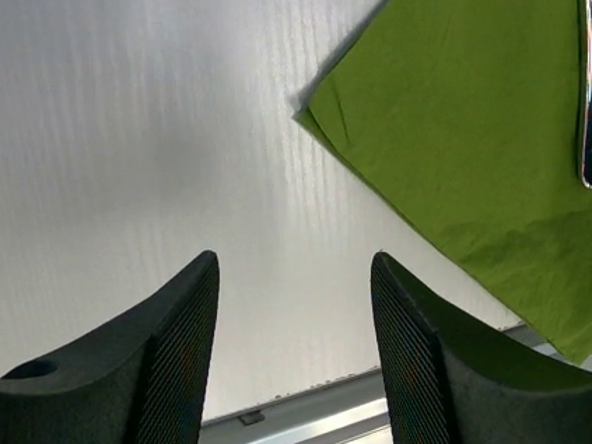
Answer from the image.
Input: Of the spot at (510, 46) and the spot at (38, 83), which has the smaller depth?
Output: The spot at (38, 83)
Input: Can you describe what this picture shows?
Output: Two dark, ridged gripper fingers reach over a pale surface, with a green cloth or napkin on the right and part of a dark object with a shiny rim at the right edge.
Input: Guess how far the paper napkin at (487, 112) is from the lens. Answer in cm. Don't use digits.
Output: Twenty-two centimetres
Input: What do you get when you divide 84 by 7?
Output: Twelve
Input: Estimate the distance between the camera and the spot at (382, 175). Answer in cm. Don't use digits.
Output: Twenty-two centimetres
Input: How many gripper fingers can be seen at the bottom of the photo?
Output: Two fingers
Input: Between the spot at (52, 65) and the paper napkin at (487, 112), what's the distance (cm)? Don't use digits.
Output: Sixteen centimetres
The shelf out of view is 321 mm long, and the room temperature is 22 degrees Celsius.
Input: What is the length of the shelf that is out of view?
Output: The shelf is 321 mm long.
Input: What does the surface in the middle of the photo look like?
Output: It is a smooth, pale grey surface with a faint grain.
